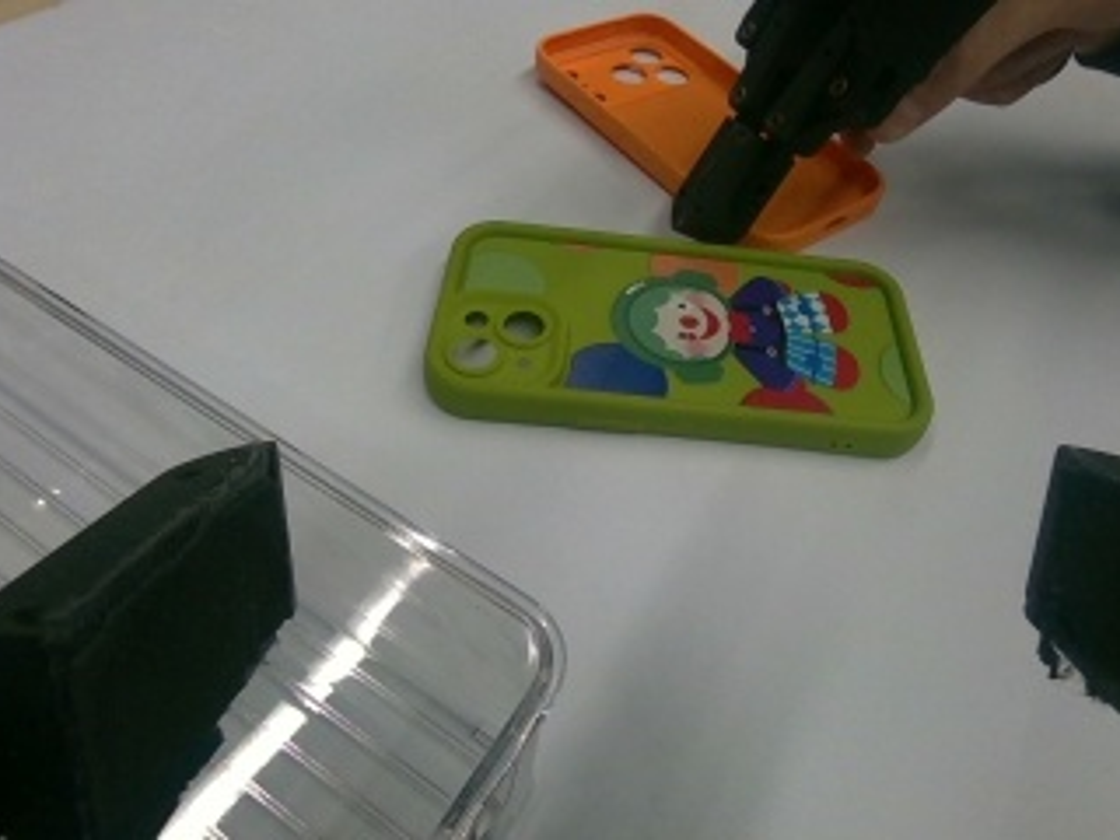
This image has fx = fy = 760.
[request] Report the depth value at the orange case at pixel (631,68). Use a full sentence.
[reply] In camera coordinates, the orange case at pixel (631,68) has a depth of 34.7 cm.
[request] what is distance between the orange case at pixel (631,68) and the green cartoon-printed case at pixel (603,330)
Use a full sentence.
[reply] A straight line from the orange case at pixel (631,68) to the green cartoon-printed case at pixel (603,330) would be 17.7 cm long.
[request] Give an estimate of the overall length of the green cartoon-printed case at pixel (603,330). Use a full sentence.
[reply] Measured along its longest side, the green cartoon-printed case at pixel (603,330) is about 15.0 cm.
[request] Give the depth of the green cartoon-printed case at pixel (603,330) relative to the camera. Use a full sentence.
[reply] From the viewpoint of this photo, the green cartoon-printed case at pixel (603,330) is 23.3 cm away.
